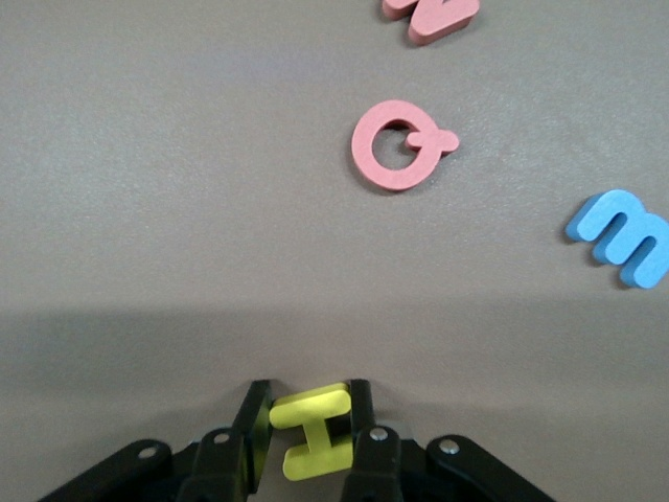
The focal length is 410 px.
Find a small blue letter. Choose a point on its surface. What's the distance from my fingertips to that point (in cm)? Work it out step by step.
Where the fingertips would meet: pixel (309, 399), depth ≈ 16.4 cm
Small blue letter: pixel (635, 240), depth ≈ 14.9 cm
Forward = object depth - fingertip depth = 14.9 - 16.4 = -1.5 cm
Right of the fingertips ≈ 12.2 cm
Down from the fingertips ≈ -6.4 cm
Straight-line distance = √(forward² + right² + down²) = √((-1.5)² + 12.2² + (-6.4)²) = 13.9 cm
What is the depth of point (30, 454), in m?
0.16
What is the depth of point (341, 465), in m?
0.15
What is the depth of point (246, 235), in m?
0.16
